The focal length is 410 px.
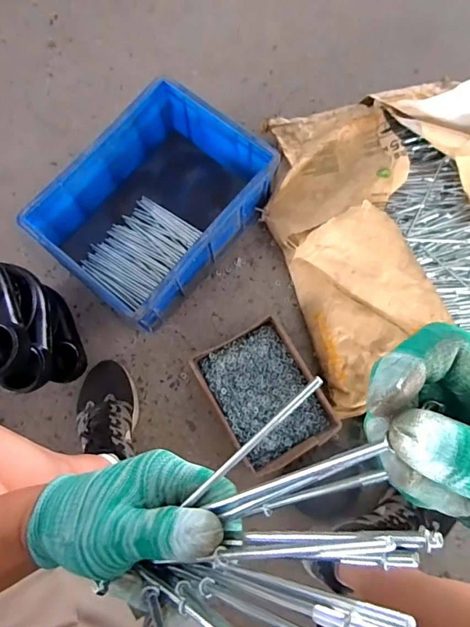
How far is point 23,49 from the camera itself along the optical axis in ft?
3.16

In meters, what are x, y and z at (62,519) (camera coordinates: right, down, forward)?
(-0.105, 0.125, 0.252)

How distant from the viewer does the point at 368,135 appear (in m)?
0.81

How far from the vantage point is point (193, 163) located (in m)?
0.88

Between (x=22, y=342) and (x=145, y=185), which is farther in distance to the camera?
(x=145, y=185)

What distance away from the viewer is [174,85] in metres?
0.78

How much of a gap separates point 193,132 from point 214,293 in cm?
33.4

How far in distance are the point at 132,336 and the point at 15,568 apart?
57.8 cm

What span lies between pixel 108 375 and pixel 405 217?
63.8cm

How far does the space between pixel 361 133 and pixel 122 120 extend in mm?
462

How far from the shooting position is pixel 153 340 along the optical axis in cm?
81.8

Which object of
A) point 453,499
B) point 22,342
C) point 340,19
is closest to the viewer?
point 453,499

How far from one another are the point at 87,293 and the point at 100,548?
0.67 meters

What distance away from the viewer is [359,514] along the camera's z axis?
698 millimetres

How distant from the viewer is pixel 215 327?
32.15 inches

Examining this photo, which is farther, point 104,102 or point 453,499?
point 104,102

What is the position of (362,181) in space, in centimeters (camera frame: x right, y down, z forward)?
(23.9, -24.6, 77.5)

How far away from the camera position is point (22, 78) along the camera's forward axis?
3.084 feet

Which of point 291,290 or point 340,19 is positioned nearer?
point 291,290

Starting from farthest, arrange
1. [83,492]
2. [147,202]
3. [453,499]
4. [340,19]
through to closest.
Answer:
[340,19] → [147,202] → [83,492] → [453,499]

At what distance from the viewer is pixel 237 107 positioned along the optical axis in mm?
931

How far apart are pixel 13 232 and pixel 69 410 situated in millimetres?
391

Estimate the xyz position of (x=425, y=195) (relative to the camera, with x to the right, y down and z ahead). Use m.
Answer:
(0.364, -0.226, 0.795)
